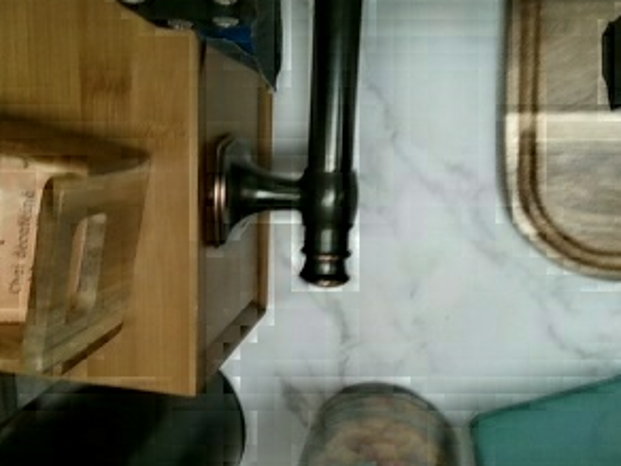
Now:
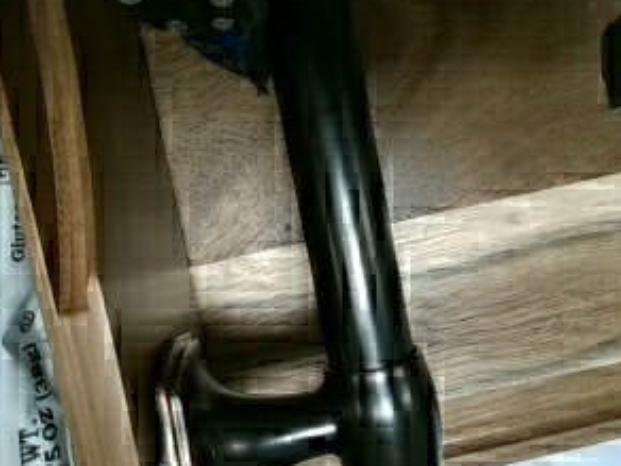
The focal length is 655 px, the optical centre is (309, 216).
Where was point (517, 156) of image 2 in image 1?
out of view
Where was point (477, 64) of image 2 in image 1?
out of view
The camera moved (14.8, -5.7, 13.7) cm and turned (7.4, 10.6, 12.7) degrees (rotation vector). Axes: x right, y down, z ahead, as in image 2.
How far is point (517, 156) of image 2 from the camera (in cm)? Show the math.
Same point in image 1: out of view, so can't triangulate
Depth ~ 21.8 cm
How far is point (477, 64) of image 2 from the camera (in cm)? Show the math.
Same point in image 1: out of view, so can't triangulate
Depth ~ 21.6 cm
